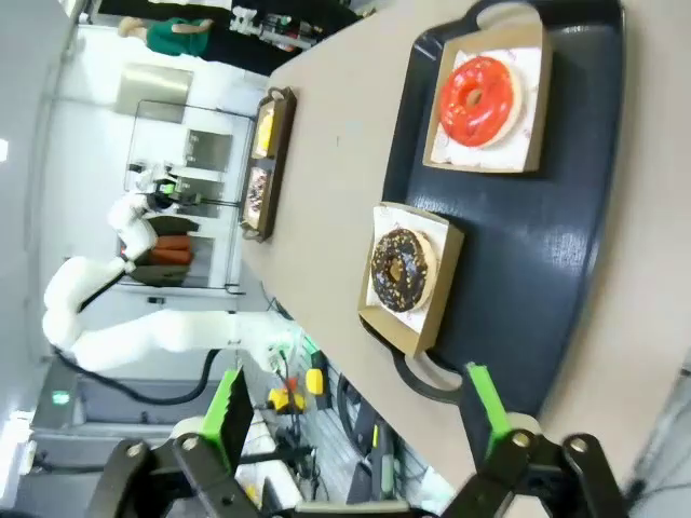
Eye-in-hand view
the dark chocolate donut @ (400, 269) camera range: 16.6 in.
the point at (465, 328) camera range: 14.8 in.
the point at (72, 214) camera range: 143.6 in.
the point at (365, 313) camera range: 19.3 in.
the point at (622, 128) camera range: 9.3 in.
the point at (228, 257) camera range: 173.6 in.
